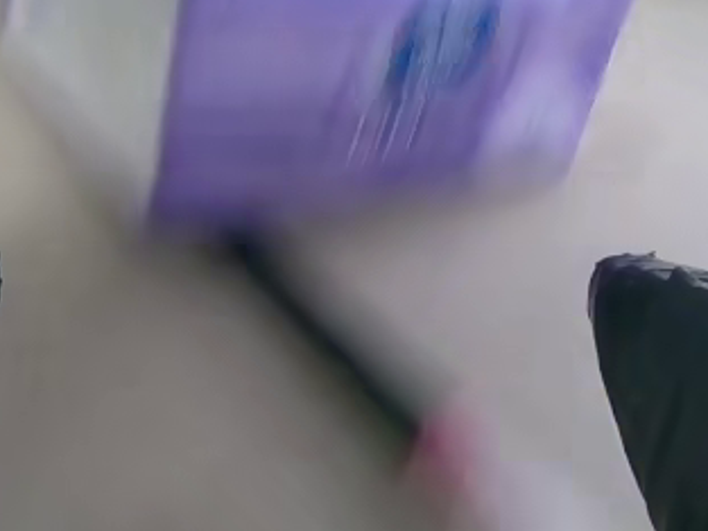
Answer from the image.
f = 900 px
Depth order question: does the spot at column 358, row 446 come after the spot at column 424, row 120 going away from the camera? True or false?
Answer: False
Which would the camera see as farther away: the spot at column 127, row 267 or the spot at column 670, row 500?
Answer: The spot at column 127, row 267
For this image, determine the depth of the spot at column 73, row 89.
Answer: 210 mm
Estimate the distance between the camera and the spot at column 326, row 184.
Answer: 205 mm
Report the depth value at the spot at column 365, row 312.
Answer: 188 mm
